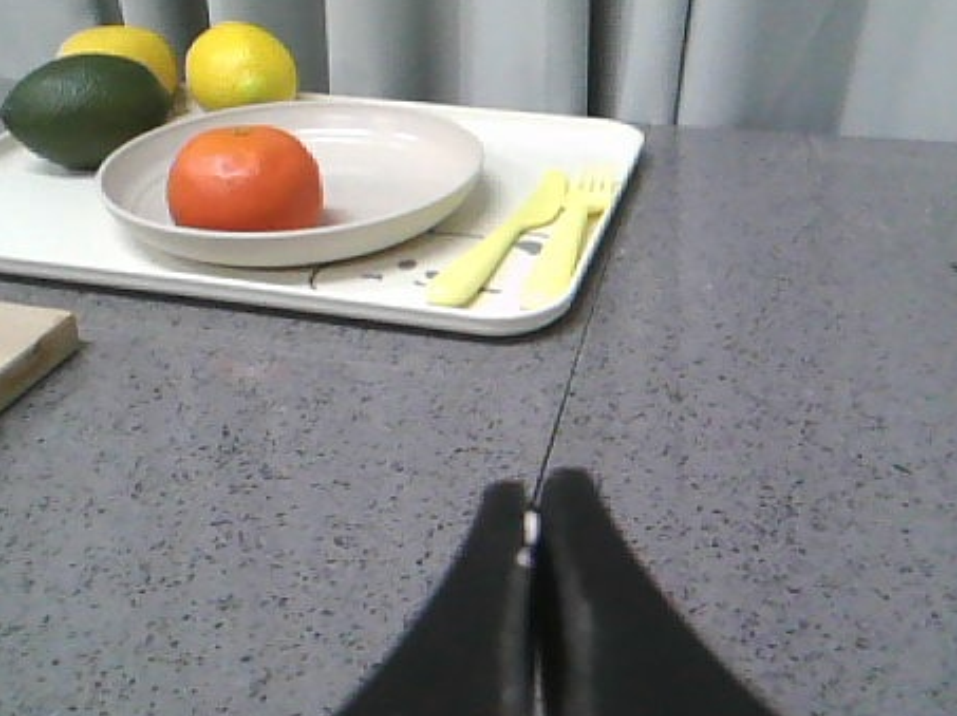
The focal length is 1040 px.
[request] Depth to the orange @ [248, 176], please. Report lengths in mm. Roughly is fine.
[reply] 479
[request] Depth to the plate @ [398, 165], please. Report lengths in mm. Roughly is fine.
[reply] 630
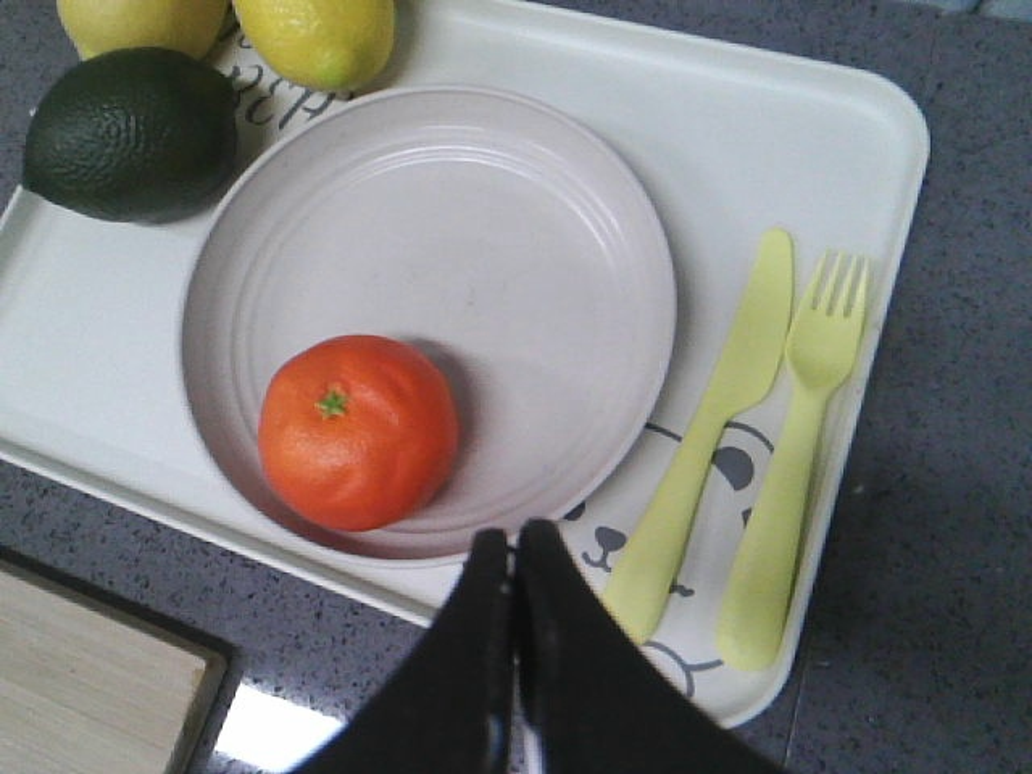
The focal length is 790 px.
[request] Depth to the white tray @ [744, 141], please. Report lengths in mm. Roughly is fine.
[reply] 340
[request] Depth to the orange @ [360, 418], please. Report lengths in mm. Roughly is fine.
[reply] 267
